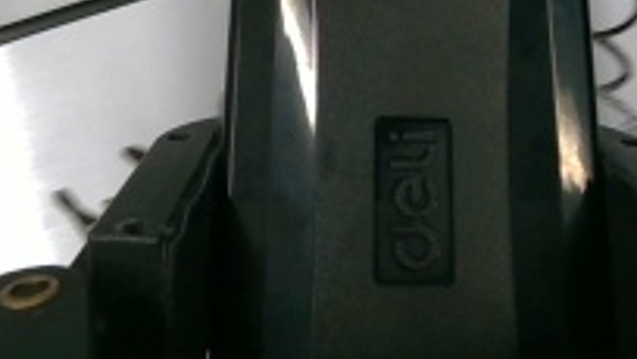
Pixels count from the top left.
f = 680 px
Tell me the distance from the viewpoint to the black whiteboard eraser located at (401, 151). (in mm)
78 mm from the camera.
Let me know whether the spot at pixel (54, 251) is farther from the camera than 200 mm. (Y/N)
N
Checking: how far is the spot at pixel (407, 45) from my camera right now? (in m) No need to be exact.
0.08 m or so.
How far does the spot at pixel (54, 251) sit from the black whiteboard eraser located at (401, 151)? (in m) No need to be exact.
About 0.06 m apart.
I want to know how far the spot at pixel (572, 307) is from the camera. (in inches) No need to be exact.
Depth: 3 in.
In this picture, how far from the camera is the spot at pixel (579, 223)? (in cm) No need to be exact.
Estimated at 8 cm.
